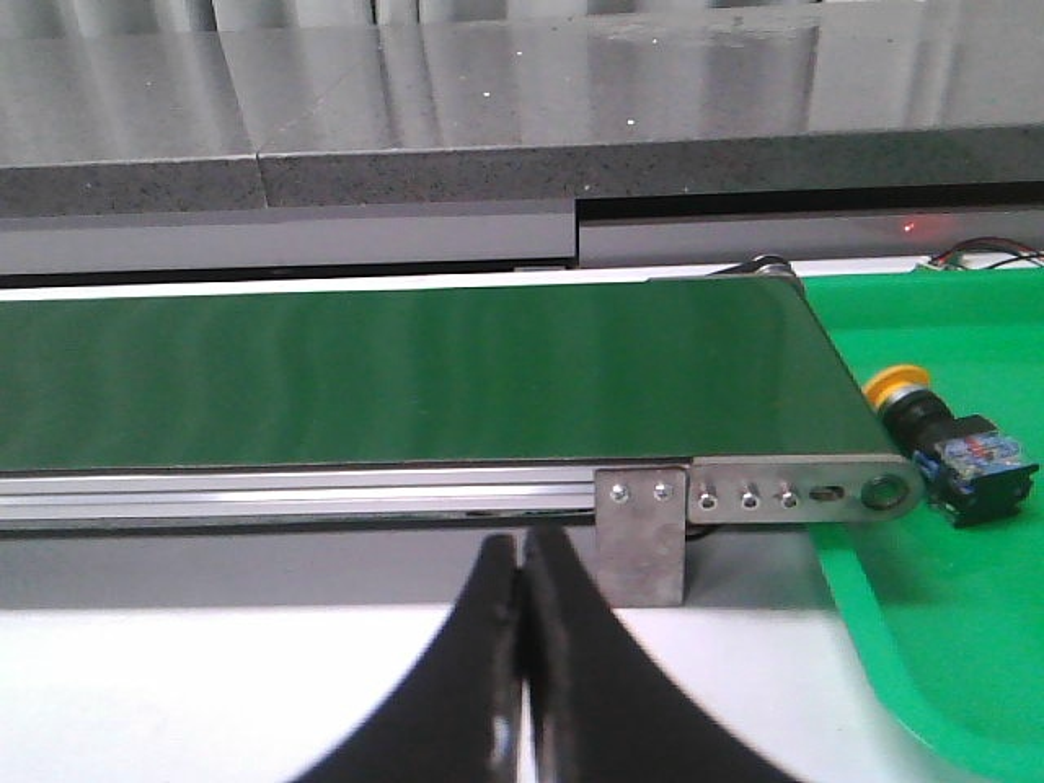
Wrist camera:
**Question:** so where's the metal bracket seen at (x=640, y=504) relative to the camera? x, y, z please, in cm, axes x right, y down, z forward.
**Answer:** 4.5, 4.9, 29.5

